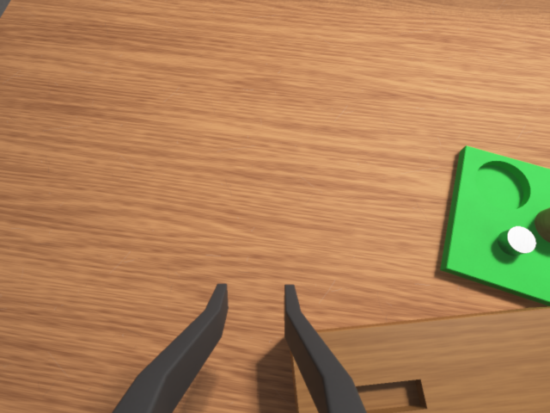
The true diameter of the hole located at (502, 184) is 41 millimeters.
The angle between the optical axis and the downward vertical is 20°.
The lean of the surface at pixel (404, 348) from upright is 90°.
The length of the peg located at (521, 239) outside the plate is 11 millimeters.
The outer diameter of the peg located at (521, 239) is 18 millimeters.
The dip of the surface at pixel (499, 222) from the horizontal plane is 0°.
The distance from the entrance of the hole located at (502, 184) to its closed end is 8 millimeters.
